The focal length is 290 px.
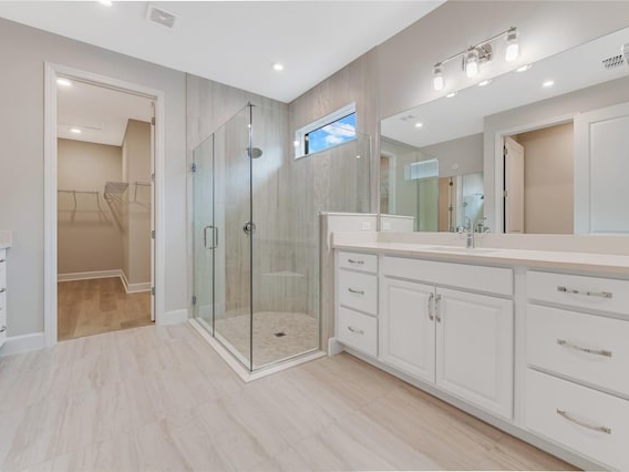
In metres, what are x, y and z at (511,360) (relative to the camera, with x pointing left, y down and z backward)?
(-0.89, 0.57, -1.29)

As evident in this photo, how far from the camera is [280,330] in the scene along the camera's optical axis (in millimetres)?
2671

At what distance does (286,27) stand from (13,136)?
235cm

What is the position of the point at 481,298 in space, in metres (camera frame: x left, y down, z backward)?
(-0.81, 0.31, -1.39)

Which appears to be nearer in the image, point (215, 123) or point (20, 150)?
point (20, 150)

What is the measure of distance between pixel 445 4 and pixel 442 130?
0.87 meters

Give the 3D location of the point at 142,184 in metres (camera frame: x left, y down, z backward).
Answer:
(2.78, -0.83, -4.62)

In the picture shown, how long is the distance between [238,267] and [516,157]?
2192 mm

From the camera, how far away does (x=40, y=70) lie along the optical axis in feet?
7.80

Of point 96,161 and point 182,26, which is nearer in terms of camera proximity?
point 182,26

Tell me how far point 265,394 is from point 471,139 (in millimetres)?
2141

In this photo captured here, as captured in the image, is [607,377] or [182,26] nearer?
[607,377]

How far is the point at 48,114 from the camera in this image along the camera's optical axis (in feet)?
7.86

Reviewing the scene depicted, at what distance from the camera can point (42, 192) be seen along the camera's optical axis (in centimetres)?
239

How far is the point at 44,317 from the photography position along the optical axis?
2.38m

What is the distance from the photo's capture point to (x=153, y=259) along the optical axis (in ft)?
9.74

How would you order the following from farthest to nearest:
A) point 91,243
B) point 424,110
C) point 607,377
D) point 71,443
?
point 91,243 → point 424,110 → point 71,443 → point 607,377

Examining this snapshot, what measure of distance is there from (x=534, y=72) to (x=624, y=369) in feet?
5.18

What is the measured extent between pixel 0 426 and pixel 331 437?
1.65 m

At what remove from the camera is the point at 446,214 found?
2121mm

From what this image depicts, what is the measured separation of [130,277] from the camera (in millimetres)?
4391

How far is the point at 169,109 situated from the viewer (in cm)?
296

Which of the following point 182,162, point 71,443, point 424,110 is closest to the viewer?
point 71,443
